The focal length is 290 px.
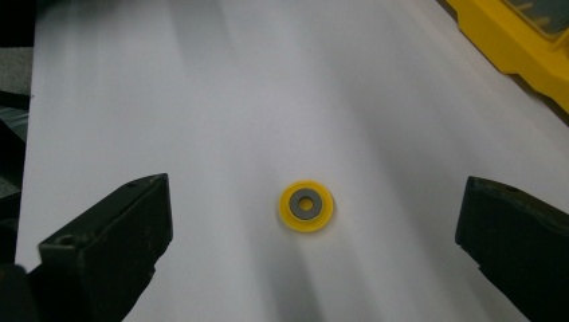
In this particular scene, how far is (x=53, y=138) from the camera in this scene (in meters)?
0.201

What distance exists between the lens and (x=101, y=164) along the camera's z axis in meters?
0.188

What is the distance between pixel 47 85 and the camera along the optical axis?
0.738 feet

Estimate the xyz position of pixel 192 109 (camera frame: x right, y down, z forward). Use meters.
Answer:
(-0.064, -0.036, 0.203)

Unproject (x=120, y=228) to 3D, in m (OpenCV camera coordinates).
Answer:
(-0.037, 0.015, 0.065)

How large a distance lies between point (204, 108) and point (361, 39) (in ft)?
0.422

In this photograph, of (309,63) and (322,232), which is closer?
(322,232)

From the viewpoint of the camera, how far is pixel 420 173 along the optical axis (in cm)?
16.9

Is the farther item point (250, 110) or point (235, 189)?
point (250, 110)

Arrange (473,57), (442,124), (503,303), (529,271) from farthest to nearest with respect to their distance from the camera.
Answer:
(473,57)
(442,124)
(503,303)
(529,271)

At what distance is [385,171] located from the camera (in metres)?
0.171

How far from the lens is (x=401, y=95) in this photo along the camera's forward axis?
0.639 ft

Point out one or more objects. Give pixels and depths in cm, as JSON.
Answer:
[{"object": "washer", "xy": [306, 204], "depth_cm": 16.2}]

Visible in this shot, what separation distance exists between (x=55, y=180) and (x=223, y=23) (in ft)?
0.553

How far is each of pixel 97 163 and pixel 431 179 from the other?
0.681 ft

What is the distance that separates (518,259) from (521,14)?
0.195m

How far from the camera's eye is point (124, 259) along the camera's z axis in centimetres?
6.7

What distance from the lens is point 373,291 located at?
14.3 centimetres
